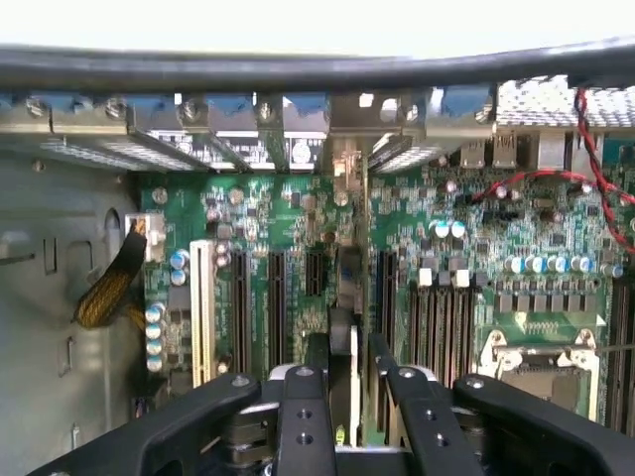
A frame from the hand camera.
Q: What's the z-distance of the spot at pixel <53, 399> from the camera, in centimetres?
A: Depth: 15.1 centimetres.
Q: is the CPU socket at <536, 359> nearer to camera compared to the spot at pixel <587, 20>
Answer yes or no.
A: No.
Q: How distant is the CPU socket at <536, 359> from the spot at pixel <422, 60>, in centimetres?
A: Looks like 22.1 centimetres.
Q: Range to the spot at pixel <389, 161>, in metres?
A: About 0.165 metres from the camera.
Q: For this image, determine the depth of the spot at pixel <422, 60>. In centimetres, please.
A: The camera is 6.8 centimetres from the spot at pixel <422, 60>.
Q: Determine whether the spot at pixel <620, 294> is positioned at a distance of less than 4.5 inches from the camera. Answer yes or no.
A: No.
